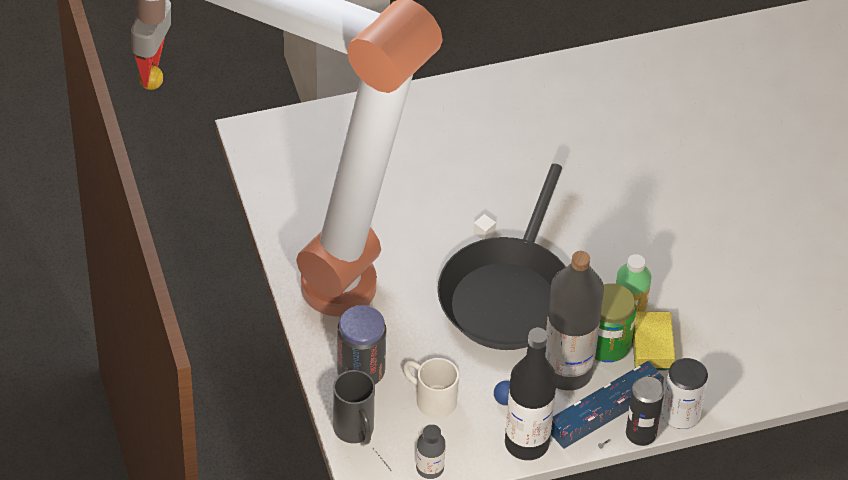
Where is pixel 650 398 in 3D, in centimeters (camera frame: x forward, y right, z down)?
(437.0, 37.4, 26.1)

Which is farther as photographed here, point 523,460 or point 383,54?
point 523,460

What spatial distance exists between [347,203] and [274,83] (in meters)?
1.563

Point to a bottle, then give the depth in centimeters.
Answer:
(531, 401), 431.4 centimeters

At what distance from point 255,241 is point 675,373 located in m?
0.814

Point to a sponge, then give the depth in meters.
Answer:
[653,339], 4.569 meters

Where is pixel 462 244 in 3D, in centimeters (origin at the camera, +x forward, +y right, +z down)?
(473.5, 6.9, 0.8)

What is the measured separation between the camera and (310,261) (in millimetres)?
4555

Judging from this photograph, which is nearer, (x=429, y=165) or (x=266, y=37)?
(x=429, y=165)

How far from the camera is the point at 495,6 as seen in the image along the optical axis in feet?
19.960

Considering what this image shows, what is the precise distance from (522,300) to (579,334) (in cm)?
25.9

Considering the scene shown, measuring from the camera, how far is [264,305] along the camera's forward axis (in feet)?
18.124

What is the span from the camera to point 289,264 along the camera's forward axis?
15.404ft

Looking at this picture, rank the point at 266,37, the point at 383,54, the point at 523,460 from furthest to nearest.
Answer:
the point at 266,37
the point at 523,460
the point at 383,54

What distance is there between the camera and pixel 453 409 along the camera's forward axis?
4501 mm

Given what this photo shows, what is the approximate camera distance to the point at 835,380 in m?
4.569

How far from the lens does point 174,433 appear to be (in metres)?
4.143

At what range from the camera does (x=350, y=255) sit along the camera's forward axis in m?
4.526

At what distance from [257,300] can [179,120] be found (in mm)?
532
